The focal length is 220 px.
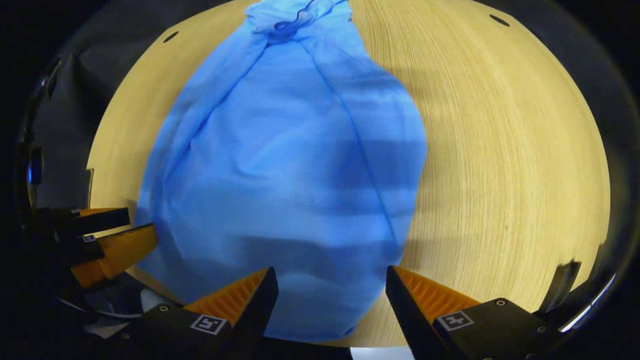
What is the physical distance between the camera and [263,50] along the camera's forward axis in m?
0.206

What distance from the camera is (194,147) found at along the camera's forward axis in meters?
0.188

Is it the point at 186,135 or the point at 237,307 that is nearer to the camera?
the point at 237,307

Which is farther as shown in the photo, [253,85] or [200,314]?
[253,85]

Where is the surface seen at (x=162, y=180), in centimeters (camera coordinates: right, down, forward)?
(-17.7, 0.0, 19.0)

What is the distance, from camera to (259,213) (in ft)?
0.539

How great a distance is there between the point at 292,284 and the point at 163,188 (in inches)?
6.95

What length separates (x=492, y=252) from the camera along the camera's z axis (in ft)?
0.411

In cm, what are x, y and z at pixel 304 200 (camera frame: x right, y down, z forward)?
(-1.2, 1.8, 16.0)

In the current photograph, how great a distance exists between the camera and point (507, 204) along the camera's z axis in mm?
131

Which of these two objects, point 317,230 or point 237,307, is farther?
point 317,230

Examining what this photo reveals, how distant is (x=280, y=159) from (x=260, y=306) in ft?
0.413

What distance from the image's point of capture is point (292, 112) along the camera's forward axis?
180mm

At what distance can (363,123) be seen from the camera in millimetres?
161

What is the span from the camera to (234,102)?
0.195m

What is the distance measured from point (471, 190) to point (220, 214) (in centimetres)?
21.6

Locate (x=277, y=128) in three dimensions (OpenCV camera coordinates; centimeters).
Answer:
(-3.7, -5.1, 17.9)

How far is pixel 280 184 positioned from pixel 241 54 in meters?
0.197

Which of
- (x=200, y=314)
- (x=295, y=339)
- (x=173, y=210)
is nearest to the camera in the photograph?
(x=200, y=314)

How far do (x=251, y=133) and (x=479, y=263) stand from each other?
0.784ft

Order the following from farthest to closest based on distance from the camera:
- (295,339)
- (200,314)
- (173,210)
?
(173,210) > (295,339) > (200,314)

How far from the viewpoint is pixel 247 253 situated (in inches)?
6.26

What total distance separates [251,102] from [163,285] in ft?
0.847
